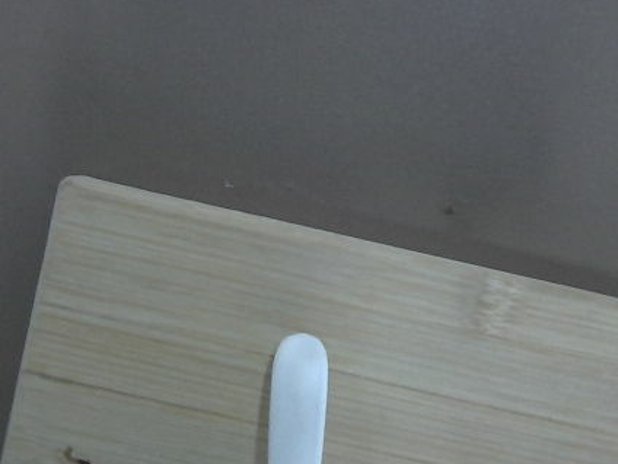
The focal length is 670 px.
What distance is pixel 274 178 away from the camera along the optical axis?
229mm

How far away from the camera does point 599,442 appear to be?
22.1cm

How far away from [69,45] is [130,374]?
0.363ft

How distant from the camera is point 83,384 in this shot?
216 millimetres

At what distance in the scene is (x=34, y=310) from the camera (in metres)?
0.21

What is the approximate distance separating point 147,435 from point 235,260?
0.06m

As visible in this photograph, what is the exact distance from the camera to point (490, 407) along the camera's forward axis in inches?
8.63

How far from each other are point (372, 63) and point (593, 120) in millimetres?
77

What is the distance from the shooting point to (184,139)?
0.23 metres

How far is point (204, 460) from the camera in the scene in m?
0.22

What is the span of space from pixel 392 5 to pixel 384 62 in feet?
0.06

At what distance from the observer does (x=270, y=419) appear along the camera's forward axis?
216mm

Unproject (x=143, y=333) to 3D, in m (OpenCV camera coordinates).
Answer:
(-0.053, 0.032, 0.215)

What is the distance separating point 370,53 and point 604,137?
0.08 meters

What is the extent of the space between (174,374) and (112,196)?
60mm

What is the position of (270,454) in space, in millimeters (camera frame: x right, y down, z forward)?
(-12, 70, 215)

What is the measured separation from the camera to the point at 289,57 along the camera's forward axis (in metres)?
0.23

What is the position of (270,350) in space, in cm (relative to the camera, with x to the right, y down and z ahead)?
(-1.2, 3.8, 21.6)
